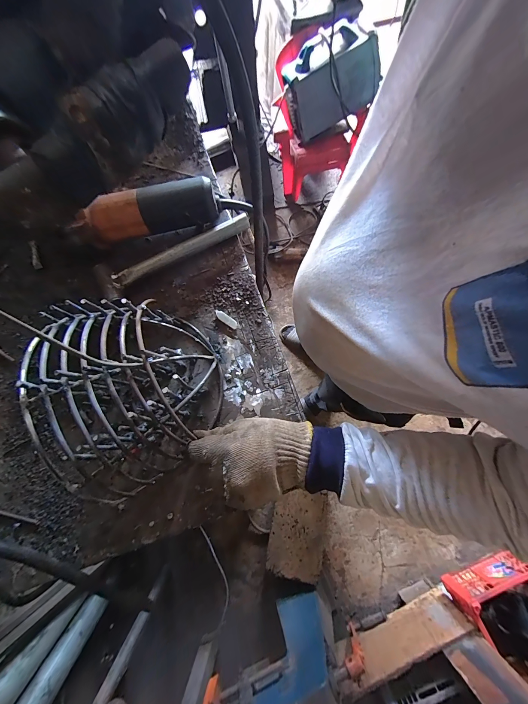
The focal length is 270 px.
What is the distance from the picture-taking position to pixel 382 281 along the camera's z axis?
24.0 centimetres

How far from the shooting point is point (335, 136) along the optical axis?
50.77 inches

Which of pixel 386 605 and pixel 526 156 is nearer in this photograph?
pixel 526 156

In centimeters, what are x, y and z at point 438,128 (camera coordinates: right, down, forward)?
(11.4, -14.6, 17.5)

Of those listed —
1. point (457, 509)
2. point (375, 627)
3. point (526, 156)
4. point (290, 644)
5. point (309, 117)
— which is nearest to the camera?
point (526, 156)

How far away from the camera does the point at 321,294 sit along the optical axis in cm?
29.6

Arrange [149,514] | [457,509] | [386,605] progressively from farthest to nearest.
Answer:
[386,605] → [149,514] → [457,509]

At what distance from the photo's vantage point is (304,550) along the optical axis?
0.981m

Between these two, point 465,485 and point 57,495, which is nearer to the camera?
point 465,485

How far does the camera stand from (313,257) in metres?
0.315

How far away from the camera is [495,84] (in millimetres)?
141

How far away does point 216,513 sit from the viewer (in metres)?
0.324

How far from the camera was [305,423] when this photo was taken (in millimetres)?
307

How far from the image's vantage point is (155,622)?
88.6 cm

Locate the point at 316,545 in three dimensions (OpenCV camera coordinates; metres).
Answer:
(0.194, 0.715, 0.991)

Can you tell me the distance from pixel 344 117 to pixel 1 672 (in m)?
2.188

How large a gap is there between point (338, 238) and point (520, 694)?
3.647 ft

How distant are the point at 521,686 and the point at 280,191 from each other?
1975mm

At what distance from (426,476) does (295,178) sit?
1.511 metres

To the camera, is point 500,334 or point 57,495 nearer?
point 500,334

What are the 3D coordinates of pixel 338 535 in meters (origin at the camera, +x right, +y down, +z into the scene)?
(0.310, 0.766, 1.119)

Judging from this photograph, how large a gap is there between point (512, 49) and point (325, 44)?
1.381m

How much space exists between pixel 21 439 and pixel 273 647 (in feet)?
3.168
